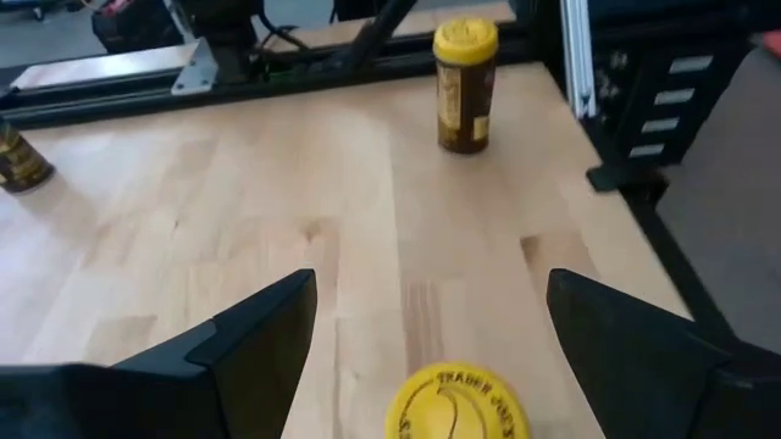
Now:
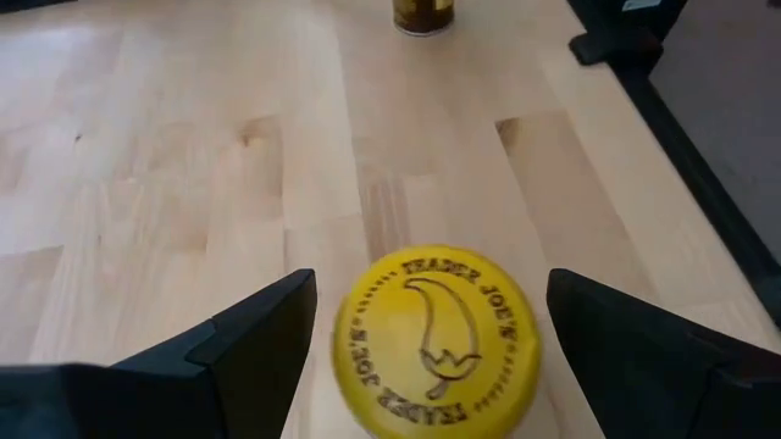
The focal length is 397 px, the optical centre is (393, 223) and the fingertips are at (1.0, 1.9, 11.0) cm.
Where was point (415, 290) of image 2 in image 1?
[445, 397]
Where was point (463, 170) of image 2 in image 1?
[489, 278]
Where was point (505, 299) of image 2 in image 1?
[508, 408]
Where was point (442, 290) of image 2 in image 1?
[464, 399]
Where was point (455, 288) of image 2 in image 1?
[474, 398]
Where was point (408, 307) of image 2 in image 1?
[440, 408]
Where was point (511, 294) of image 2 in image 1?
[512, 405]
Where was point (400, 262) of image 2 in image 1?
[436, 373]
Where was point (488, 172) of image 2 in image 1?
[511, 282]
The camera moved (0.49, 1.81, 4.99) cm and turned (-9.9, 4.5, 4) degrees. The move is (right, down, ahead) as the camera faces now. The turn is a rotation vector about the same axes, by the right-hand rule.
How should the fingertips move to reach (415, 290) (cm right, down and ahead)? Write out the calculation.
Same point in image 1: (445, 397)
Lens distortion: small
Without the rotation = (445, 397) rotated by (9.9, -4.5, -4) degrees = (420, 317)
Shift in y = 317 − 290 = 27 px
Pixels from centre = 317 − 223 = 94 px
Depth = (focal length × move down − pixels from centre × move ahead) / shift = (397 × 1.81 − 94 × 4.99) / 27 = (718.57 − 469.06) / 27 = 249.51 / 27 = 9.2 cm
Right of the camera = (x − centre x) × depth / focal length = (415 − 393) × 9.2 / 397 = 0.5 cm
Down from the camera = (y − centre y) × depth / focal length = (290 − 223) × 9.2 / 397 = 1.6 cm
Offset = (right, down, depth) − fingertips = (0.5, 1.6, 9.2) − (1.0, 1.9, 11.0) = (-0.5, -0.3, -1.8) cm
Is that point where the fingertips would close? yes
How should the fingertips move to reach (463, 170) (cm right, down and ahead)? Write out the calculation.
Same point in image 1: (489, 278)
Lens distortion: small
Without the rotation = (489, 278) rotated by (9.9, -4.5, -4) degrees = (457, 203)
Shift in y = 203 − 170 = 33 px
Pixels from centre = 203 − 223 = -20 px
Depth = (focal length × move down − pixels from centre × move ahead) / shift = (397 × 1.81 − (-20) × 4.99) / 33 = (718.57 − (-99.8)) / 33 = 818.37 / 33 = 24.8 cm
Right of the camera = (x − centre x) × depth / focal length = (463 − 393) × 24.8 / 397 = 4.4 cm
Down from the camera = (y − centre y) × depth / focal length = (170 − 223) × 24.8 / 397 = -3.3 cm
Offset = (right, down, depth) − fingertips = (4.4, -3.3, 24.8) − (1.0, 1.9, 11.0) = (3.4, -5.2, 13.8) cm
Is that point where the fingertips would close? no
